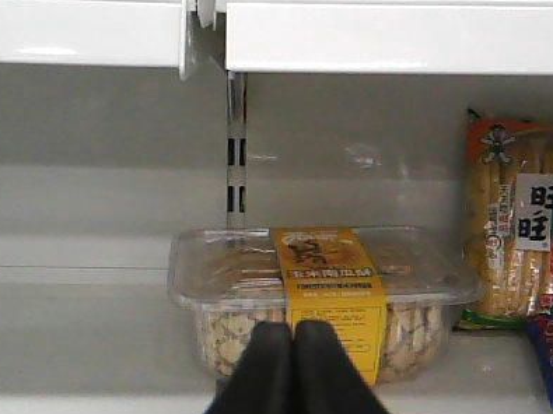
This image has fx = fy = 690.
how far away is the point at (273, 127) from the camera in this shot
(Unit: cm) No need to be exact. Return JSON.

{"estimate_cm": 67}

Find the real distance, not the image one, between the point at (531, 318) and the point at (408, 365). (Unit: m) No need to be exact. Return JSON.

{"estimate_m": 0.15}

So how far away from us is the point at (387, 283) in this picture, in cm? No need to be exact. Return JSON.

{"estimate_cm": 51}

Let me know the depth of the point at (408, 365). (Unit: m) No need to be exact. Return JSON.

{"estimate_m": 0.54}

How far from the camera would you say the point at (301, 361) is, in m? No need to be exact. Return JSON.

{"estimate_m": 0.10}

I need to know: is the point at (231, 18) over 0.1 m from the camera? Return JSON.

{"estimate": true}

